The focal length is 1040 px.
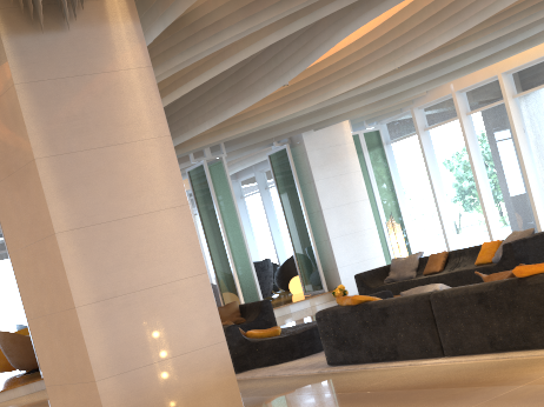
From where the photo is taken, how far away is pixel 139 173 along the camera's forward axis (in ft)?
29.9

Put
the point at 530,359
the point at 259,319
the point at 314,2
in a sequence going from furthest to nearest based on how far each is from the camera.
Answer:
the point at 259,319
the point at 314,2
the point at 530,359

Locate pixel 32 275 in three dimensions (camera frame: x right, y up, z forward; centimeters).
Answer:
(-209, -64, 929)

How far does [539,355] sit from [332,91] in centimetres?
1004

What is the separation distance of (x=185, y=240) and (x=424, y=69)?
10022 mm

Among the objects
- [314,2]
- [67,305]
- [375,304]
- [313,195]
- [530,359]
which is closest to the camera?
[530,359]

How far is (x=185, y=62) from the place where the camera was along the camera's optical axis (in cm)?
1171

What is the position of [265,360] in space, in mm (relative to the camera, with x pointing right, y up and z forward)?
(-75, -1813, 11988)

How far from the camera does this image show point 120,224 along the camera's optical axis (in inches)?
351

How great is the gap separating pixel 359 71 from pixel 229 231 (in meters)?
6.03

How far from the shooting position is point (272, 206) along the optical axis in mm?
28219

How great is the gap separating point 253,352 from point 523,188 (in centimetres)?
997

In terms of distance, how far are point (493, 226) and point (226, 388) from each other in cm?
1299

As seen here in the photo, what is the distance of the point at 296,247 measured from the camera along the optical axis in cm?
2244

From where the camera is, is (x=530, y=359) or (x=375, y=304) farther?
(x=375, y=304)

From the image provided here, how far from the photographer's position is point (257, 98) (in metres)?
15.6

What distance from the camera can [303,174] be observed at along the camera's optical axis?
864 inches

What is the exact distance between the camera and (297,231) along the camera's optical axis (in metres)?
22.2

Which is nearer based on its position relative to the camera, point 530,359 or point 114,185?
point 530,359

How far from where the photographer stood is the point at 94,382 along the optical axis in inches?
338

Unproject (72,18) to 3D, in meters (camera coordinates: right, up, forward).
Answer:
(-1.67, 1.55, 9.04)

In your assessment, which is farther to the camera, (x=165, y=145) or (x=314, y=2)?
(x=314, y=2)

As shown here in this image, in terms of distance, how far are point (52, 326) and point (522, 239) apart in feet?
23.9
